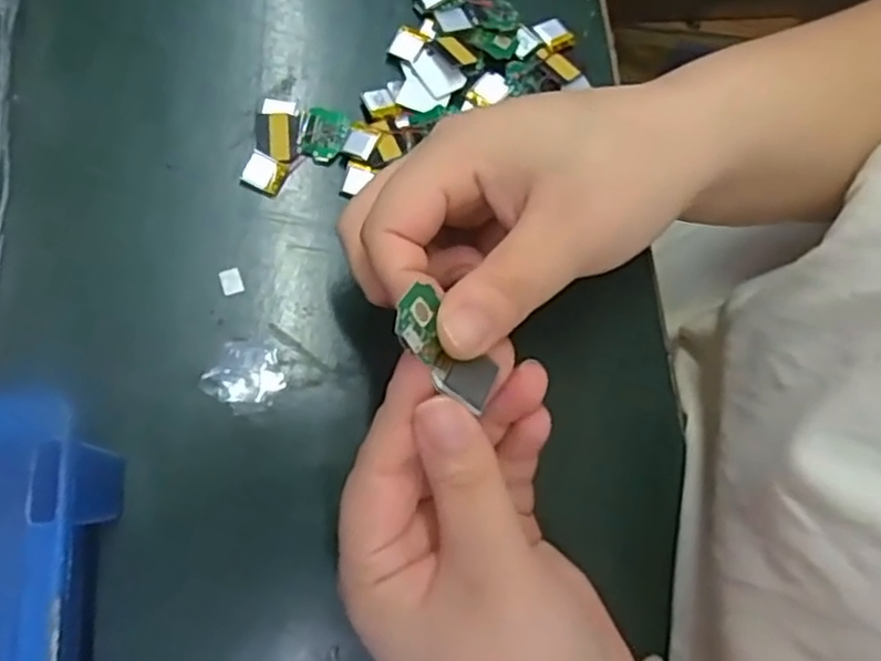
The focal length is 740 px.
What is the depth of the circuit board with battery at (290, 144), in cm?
32.6
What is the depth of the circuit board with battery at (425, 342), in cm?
21.6
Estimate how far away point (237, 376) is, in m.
0.29
